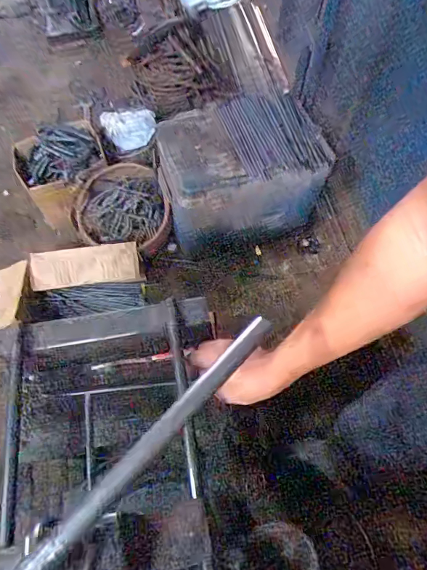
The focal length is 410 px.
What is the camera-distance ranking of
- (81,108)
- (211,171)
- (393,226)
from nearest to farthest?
(393,226), (211,171), (81,108)

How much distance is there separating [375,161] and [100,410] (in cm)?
115.8

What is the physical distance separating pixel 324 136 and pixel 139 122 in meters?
0.677

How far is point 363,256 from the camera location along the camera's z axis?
36.7cm

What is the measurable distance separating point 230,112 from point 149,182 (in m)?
0.339

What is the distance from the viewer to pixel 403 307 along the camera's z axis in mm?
354

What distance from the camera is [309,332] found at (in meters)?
0.421

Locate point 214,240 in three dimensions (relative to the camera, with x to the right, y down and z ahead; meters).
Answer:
(0.004, -0.145, 1.328)

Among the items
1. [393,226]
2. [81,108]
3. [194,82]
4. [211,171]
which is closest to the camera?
[393,226]

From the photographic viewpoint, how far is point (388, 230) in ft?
1.140

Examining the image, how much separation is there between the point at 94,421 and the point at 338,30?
3.688 ft

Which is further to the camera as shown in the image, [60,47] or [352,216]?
[60,47]

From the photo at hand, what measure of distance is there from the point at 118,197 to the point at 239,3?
137.9 centimetres

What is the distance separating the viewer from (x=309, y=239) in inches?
57.07

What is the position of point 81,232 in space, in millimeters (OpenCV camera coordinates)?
(-425, -170, 1315)

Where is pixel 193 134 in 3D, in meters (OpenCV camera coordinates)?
(-0.064, -0.478, 1.300)

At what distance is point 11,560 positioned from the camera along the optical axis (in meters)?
0.386

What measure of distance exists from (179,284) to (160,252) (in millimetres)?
134

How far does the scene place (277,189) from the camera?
1234mm

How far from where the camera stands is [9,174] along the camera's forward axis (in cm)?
167.8

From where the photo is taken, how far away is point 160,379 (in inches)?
22.36

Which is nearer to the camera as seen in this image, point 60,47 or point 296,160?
point 296,160

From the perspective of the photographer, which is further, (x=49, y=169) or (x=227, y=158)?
(x=49, y=169)
